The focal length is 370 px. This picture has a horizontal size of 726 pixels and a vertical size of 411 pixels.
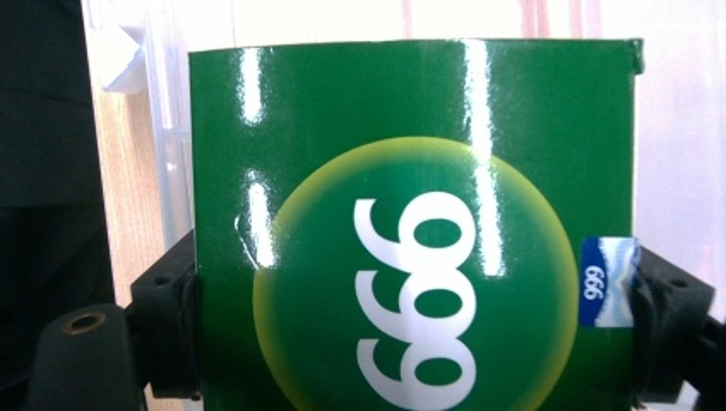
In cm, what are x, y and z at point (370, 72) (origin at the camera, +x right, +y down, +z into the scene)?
(0.1, -2.2, 6.2)

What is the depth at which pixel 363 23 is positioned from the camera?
0.673ft

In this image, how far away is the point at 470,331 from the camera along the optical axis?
68 millimetres

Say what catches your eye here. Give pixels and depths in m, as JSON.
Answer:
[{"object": "green carton", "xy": [411, 214], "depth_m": 0.065}]

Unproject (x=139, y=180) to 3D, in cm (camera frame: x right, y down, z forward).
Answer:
(-11.4, -1.2, 18.9)

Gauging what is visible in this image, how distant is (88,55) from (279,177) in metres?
0.21

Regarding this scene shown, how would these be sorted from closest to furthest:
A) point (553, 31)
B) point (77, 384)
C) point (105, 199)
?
point (77, 384) → point (105, 199) → point (553, 31)

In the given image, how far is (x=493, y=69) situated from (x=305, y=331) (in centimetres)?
5.7

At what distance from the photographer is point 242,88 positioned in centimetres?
6.6

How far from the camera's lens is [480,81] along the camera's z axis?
0.203 ft

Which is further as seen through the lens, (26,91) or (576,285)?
(26,91)

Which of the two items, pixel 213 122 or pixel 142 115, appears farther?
pixel 142 115

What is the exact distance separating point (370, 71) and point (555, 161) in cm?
3.6

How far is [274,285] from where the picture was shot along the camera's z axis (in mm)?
68

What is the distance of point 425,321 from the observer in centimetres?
6.7

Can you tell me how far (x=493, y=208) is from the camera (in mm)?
65

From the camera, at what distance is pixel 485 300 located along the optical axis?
0.07 metres

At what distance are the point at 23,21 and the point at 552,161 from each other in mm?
256
